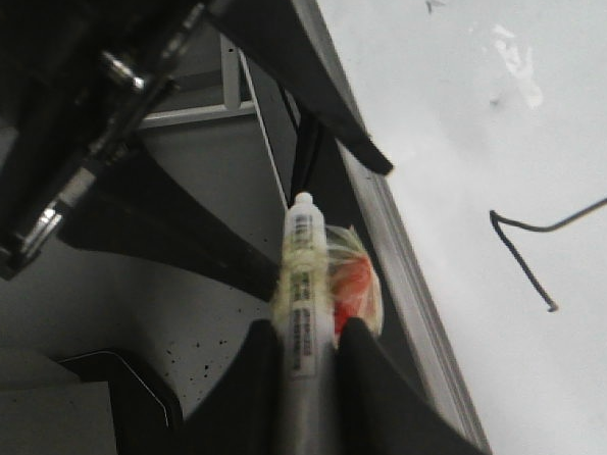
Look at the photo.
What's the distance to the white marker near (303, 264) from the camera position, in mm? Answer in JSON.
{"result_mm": 137}
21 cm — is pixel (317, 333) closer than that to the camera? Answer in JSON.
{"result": true}
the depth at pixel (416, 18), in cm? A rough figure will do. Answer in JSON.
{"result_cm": 27}
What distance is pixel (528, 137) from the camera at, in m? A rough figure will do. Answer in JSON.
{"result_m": 0.22}
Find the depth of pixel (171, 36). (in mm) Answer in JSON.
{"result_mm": 137}
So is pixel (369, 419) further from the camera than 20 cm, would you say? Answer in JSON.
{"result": false}
